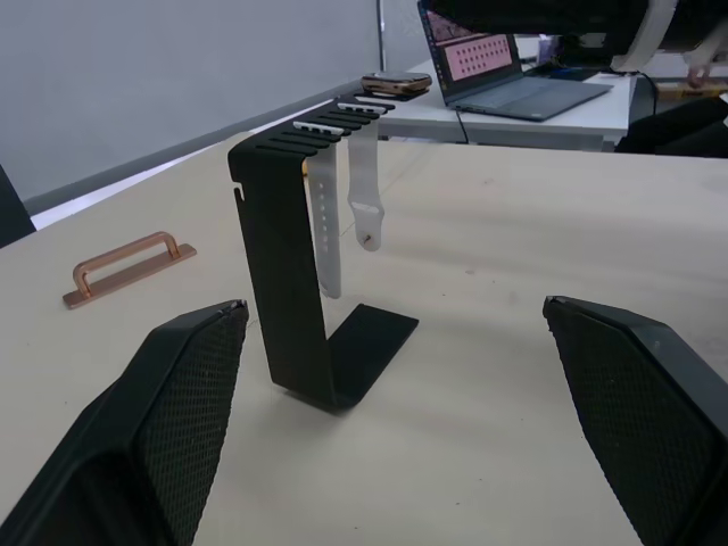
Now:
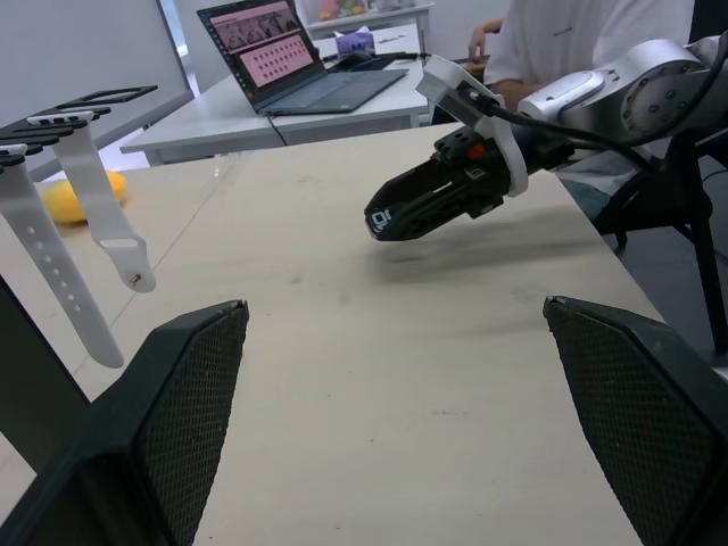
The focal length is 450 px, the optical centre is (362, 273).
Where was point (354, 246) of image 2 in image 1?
[528, 253]
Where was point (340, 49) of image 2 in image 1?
[541, 52]
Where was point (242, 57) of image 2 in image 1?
[446, 50]
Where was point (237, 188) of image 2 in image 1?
[424, 175]
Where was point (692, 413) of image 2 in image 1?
on the gripper
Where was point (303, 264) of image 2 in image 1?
[478, 259]
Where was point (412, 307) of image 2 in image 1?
hidden
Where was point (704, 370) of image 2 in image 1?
on the gripper
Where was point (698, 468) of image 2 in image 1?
on the gripper
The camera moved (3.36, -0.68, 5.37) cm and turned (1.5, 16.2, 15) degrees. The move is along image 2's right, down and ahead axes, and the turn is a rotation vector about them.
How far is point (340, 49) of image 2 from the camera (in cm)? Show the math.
Match in image 1: (541, 52)
Lens distortion: small
Without the rotation = (541, 52) rotated by (-1.5, -16.2, -15) degrees = (349, 57)
Disparity in x = 349 - 340 = 9 px, too small to triangulate
Estimated depth ≈ 128.6 cm
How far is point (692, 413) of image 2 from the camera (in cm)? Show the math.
Match in image 1: it moves with the camera, so can't triangulate
Estimated depth ≈ 6.0 cm
